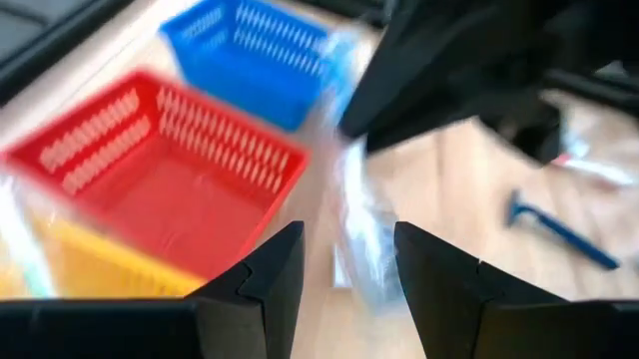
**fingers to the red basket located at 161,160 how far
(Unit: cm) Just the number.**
21.7

